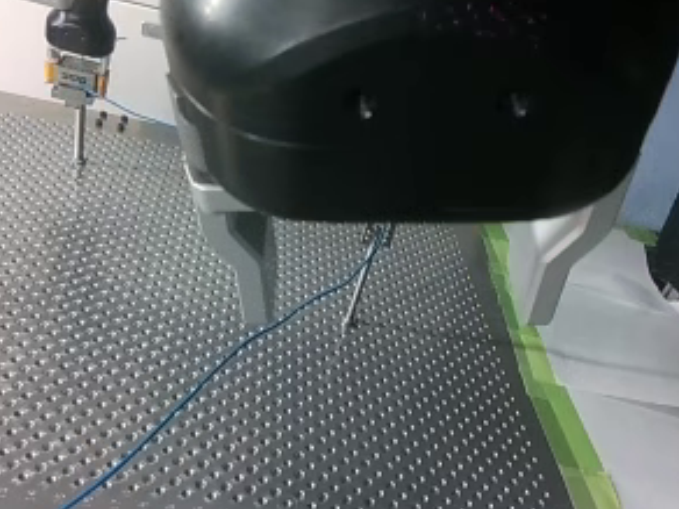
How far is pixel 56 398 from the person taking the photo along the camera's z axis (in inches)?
23.17

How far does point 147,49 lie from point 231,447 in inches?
42.14

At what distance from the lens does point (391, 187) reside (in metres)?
0.095

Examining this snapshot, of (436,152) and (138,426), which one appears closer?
(436,152)

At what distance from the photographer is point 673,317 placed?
981 millimetres

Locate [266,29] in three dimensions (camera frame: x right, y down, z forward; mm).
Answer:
(-8, -26, 82)

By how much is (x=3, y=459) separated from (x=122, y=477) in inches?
3.45

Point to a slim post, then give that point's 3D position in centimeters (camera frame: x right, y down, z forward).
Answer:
(352, 300), at (1.4, 5.0, 75.8)

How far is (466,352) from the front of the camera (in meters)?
0.783

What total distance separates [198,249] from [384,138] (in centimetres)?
74.7

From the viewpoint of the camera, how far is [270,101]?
0.086 meters

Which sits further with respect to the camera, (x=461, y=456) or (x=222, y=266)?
(x=222, y=266)

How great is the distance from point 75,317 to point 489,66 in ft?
2.149

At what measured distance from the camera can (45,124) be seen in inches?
38.21

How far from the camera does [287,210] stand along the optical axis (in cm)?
10.0

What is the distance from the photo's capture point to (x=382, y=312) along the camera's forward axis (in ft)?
2.643

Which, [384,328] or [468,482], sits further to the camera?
[384,328]

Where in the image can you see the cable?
(187, 400)

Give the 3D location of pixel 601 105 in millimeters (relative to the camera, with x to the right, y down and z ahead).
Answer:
(32, -18, 89)
